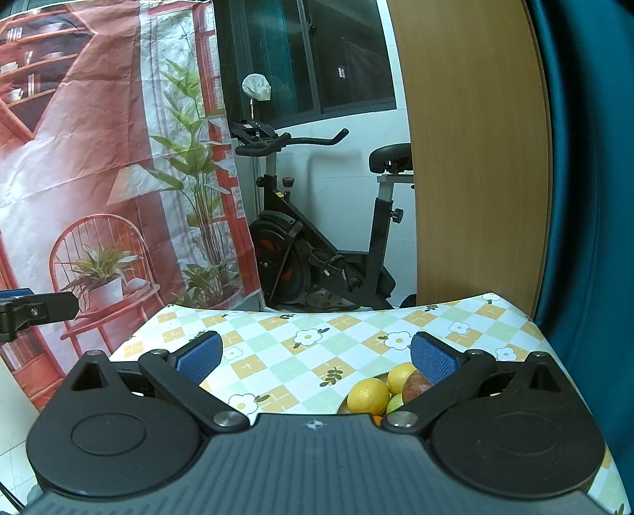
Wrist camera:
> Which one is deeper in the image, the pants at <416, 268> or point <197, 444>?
not in frame
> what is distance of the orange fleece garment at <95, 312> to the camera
orange fleece garment not found
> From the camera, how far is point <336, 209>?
149.2cm
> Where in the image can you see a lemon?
<369, 396>
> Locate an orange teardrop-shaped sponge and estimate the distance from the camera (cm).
orange teardrop-shaped sponge not visible
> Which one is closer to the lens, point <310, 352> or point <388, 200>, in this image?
point <310, 352>
